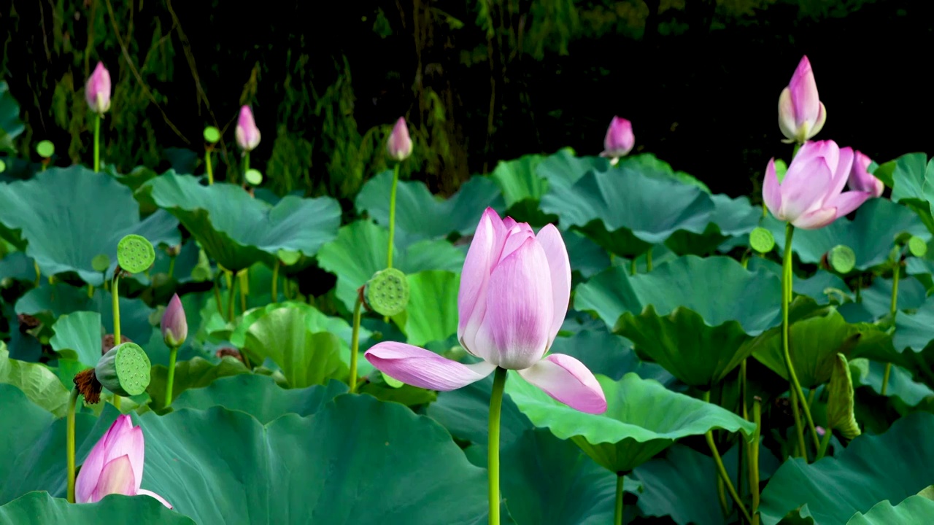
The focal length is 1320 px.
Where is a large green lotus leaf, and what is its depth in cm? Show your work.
Position in the image: (313, 467)
Endpoints: (147, 459), (484, 475)
Span in pixels = sqrt((484 - 147)^2 + (475 - 459)^2) = 337 px
Physical span: about 44.1 cm
Distance from the camera = focal length * physical span / span in pixels = 1320 * 44.1 / 337 = 172.7 cm
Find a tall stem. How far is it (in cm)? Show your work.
Position in the image: (786, 329)
Endpoints: (786, 226), (806, 454)
Span in pixels = sqrt((806 - 786)^2 + (454 - 226)^2) = 229 px
Physical span: about 40.6 cm
Distance from the camera = focal length * physical span / span in pixels = 1320 * 40.6 / 229 = 234.0 cm
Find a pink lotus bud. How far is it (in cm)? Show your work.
Position in the image: (813, 186)
Endpoints: (767, 208), (852, 168)
Span in pixels = sqrt((852 - 767)^2 + (208 - 168)^2) = 94 px
Physical span: about 16.1 cm
Distance from the camera = focal length * physical span / span in pixels = 1320 * 16.1 / 94 = 226.1 cm
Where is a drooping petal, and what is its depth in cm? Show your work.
Position in the image: (424, 366)
Endpoints: (363, 354), (489, 375)
Span in pixels = sqrt((489 - 363)^2 + (375 - 354)^2) = 128 px
Physical span: about 13.3 cm
Distance from the camera = focal length * physical span / span in pixels = 1320 * 13.3 / 128 = 137.2 cm
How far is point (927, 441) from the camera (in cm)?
213.7
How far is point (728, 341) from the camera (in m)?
2.38
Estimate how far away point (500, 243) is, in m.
1.42
